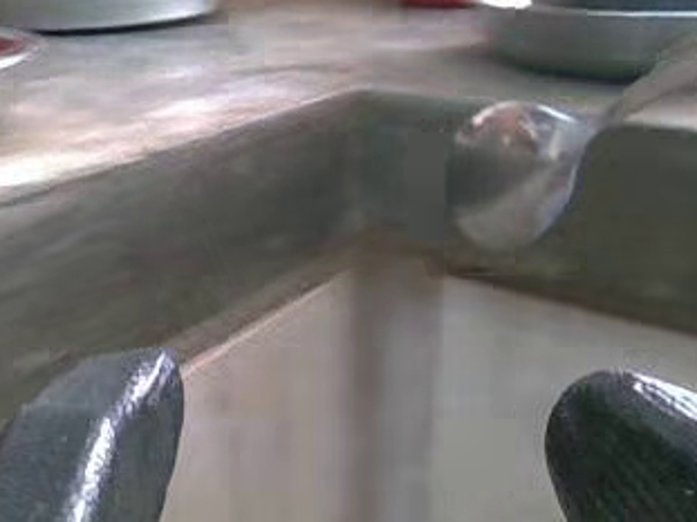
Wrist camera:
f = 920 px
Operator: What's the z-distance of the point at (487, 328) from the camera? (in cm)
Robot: 43.9
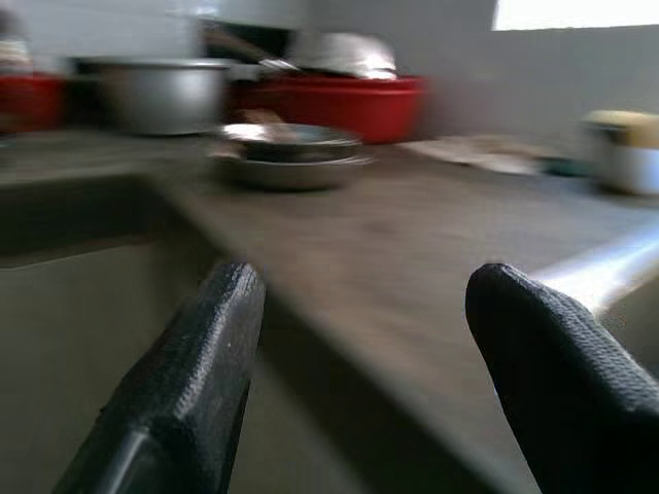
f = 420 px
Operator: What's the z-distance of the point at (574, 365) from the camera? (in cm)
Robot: 6.3
